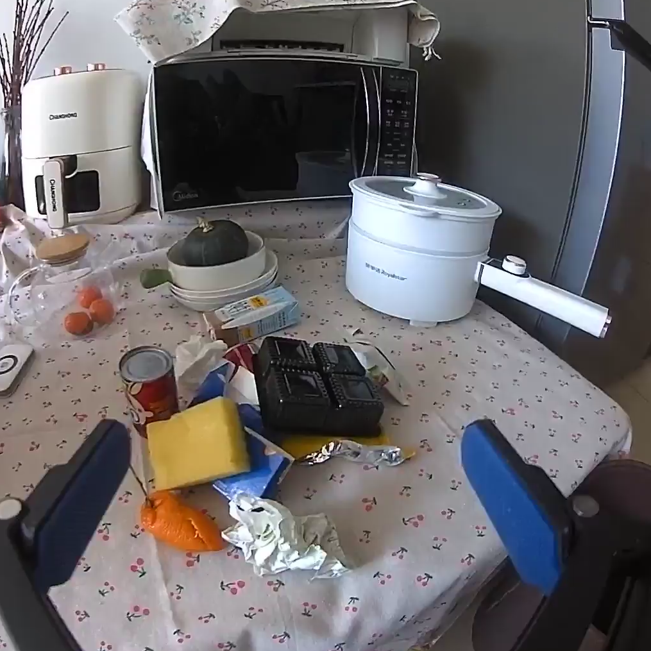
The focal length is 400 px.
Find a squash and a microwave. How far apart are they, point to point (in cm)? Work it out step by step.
Squash: at (217, 240), depth ≈ 55.2 cm
Microwave: at (253, 125), depth ≈ 56.2 cm
Offset in the image plane ≈ 19.3 cm
Depth offset = 56.2 − 55.2 = 1.0 cm
Total distance = √(offset in the image plane² + depth offset²) = √(19.3² + 1.0²) = 19.3 cm
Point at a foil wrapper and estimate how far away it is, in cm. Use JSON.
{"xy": [278, 542], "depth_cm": 23.7}
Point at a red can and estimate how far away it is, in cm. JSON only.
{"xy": [145, 371], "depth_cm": 33.0}
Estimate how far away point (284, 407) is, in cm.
31.5
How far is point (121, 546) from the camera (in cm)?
25.7
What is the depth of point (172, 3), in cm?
41.6
